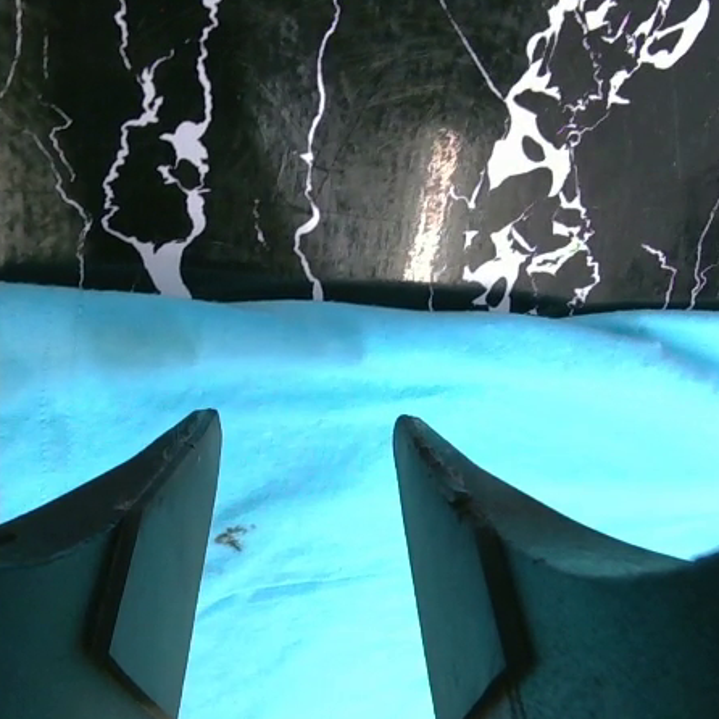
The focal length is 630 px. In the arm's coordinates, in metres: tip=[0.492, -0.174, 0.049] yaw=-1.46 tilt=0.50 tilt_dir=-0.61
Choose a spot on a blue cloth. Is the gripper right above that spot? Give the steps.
Blue cloth: pixel (671, 429)
Going straight down, the gripper lands at: (272, 371)
Offset right in the picture ≈ 0.152 m
Offset up in the picture ≈ -0.050 m
Picture right, in the arm's axes = (cos(yaw), sin(yaw)) = (cos(-1.46), sin(-1.46)) = (0.111, -0.994)
Picture up, in the arm's axes = (-sin(yaw), cos(yaw)) = (0.994, 0.111)
Move = offset right × picture right + offset up × picture up = 0.152 × (0.111, -0.994) + (-0.050) × (0.994, 0.111) = (-0.033, -0.157) m
New position = tip + move = (0.492, -0.174) + (-0.033, -0.157) = (0.459, -0.331) m
Distance to move = √((-0.033)² + (-0.157)²) = 0.160 m
Lined up (within 0.02 m)? 0.160 ≥ 0.02, so no
